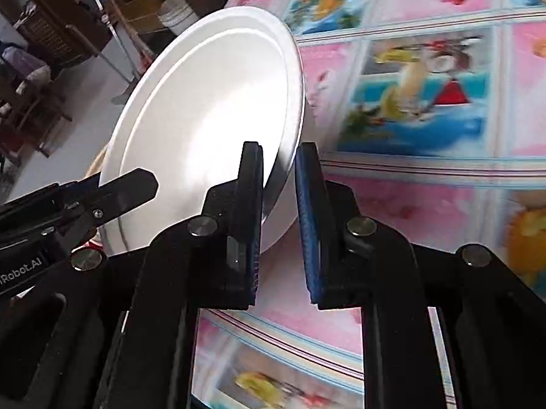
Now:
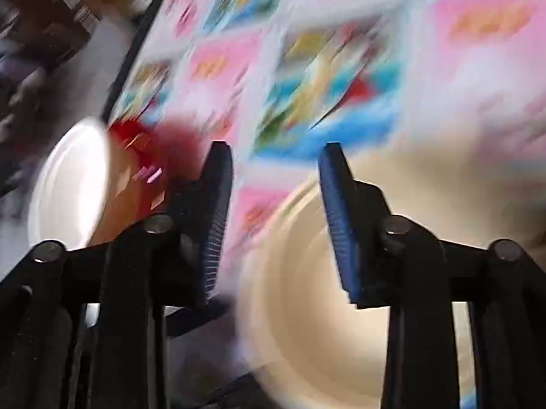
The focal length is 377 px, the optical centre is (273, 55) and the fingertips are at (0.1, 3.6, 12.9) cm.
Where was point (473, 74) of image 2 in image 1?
out of view
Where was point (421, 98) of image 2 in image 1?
[507, 103]
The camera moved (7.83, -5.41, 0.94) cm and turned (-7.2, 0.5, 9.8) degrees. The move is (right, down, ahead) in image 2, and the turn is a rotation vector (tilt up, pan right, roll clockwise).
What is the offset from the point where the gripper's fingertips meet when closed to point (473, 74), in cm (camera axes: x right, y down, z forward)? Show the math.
In image 1: out of view, so can't triangulate
Estimated depth ≈ 21.9 cm
Right of the camera ≈ 13.0 cm
Down from the camera ≈ 1.2 cm
From the fingertips = (right, down, depth) - fingertips = (13.0, 1.2, 21.9) - (0.1, 3.6, 12.9) = (12.9, -2.4, 9.0) cm
Is that point where the fingertips would close? no
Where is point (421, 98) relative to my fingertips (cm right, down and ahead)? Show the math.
In image 1: (507, 103)
Lens distortion: too large to triangulate
Estimated depth ≈ 23.7 cm
Right of the camera ≈ 9.9 cm
Down from the camera ≈ 2.9 cm
From the fingertips = (right, down, depth) - fingertips = (9.9, 2.9, 23.7) - (0.1, 3.6, 12.9) = (9.8, -0.7, 10.8) cm
Is that point where the fingertips would close? no
